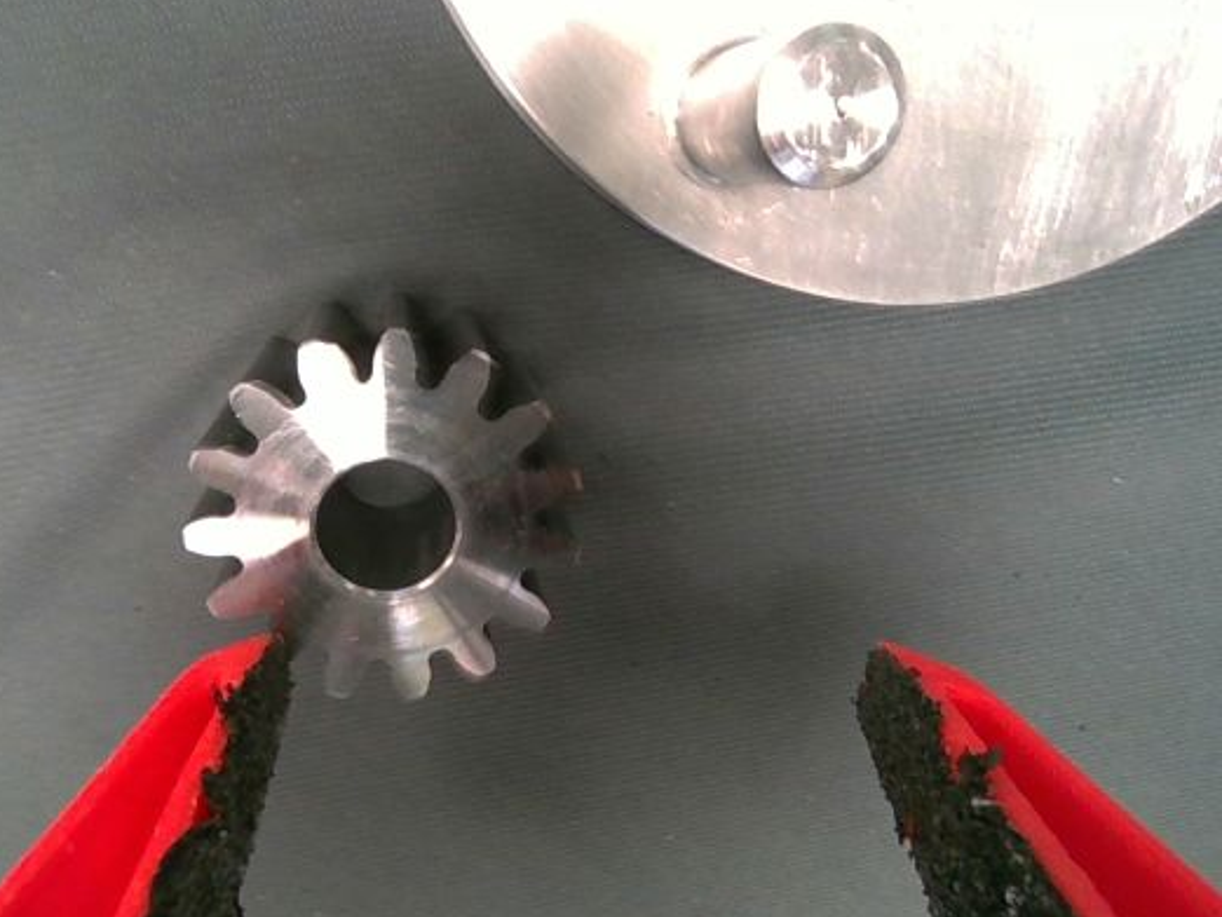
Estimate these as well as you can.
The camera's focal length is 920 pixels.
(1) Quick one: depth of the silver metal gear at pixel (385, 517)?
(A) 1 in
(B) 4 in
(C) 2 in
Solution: (B)
